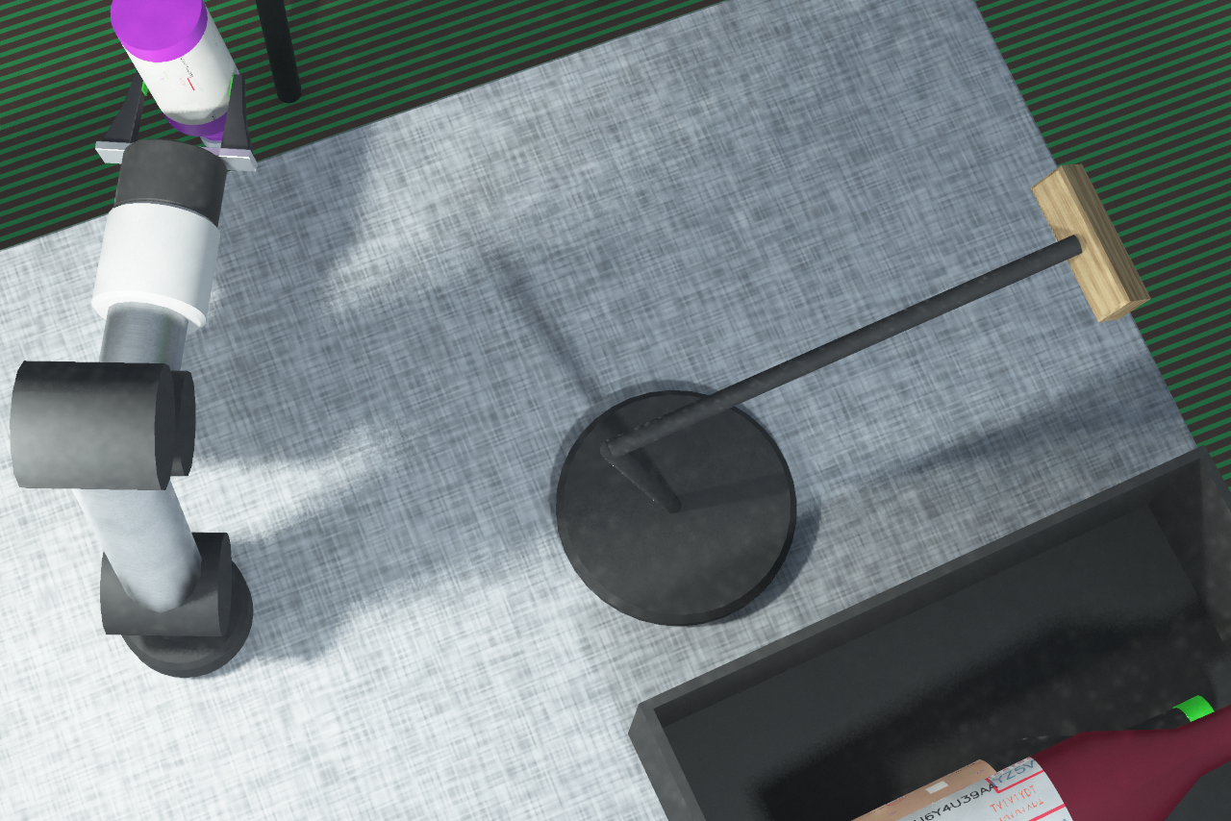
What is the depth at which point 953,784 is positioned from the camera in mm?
1352

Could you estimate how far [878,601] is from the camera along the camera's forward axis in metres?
1.328

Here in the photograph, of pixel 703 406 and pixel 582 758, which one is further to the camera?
pixel 582 758

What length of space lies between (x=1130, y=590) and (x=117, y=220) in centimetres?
71.4

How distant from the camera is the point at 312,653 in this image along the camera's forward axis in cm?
142.2

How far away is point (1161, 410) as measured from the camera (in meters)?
1.503

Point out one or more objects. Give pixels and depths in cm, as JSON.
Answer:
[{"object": "bottle", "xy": [179, 62], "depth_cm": 132.1}]

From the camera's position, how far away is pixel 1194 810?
55.79 inches

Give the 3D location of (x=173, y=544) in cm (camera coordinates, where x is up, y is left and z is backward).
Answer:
(-7.7, 25.2, -122.3)

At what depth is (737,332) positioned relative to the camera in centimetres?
150.4

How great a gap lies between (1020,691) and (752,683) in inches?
7.23

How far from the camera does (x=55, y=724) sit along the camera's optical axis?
1399mm

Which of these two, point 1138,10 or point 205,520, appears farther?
point 1138,10

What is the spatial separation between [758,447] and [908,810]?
269mm

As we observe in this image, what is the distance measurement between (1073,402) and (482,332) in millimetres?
417

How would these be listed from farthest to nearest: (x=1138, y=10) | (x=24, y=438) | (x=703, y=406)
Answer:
(x=1138, y=10) > (x=703, y=406) > (x=24, y=438)

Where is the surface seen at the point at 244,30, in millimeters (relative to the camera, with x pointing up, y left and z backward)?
(427, 416, -2407)

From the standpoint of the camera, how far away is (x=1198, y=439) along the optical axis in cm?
232.0
